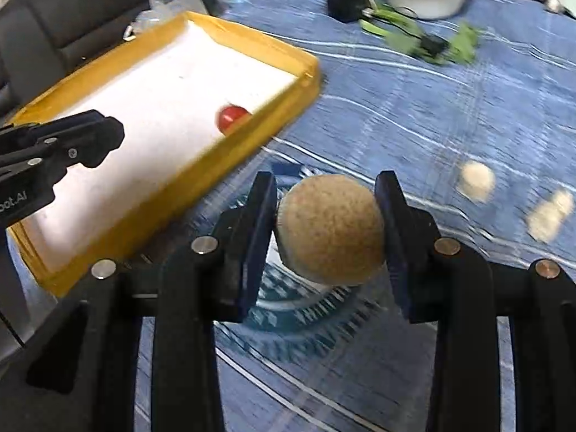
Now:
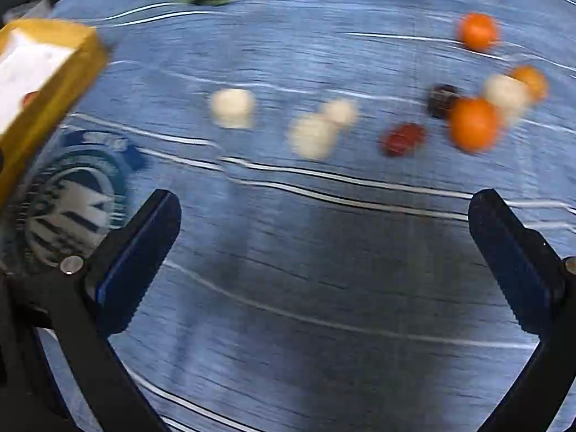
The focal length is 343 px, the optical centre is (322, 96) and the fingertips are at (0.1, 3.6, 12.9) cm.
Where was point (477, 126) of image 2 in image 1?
out of view
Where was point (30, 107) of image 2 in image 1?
[243, 126]
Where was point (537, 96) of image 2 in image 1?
out of view
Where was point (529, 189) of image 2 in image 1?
out of view
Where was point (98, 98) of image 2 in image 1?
[316, 132]
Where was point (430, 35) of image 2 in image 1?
out of view
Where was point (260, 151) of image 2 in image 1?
[498, 225]
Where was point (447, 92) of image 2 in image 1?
out of view
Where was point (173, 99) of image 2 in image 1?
[409, 156]
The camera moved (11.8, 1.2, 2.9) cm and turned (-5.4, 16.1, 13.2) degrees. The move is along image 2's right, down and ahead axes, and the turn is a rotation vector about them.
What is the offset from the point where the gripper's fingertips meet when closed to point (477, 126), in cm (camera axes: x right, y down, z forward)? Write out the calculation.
In image 1: out of view, so can't triangulate
Estimated depth: about 18.9 cm
Right of the camera: about 9.2 cm
Down from the camera: about 1.8 cm
Offset = (right, down, depth) - fingertips = (9.2, 1.8, 18.9) - (0.1, 3.6, 12.9) = (9.1, -1.8, 6.0) cm
Between the fingers? no
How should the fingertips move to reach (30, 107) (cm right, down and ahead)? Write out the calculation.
In image 1: (243, 126)
Lens distortion: too large to triangulate
Estimated depth: about 21.1 cm
Right of the camera: about -24.8 cm
Down from the camera: about 0.9 cm
Offset = (right, down, depth) - fingertips = (-24.8, 0.9, 21.1) - (0.1, 3.6, 12.9) = (-24.9, -2.7, 8.2) cm
Between the fingers? no
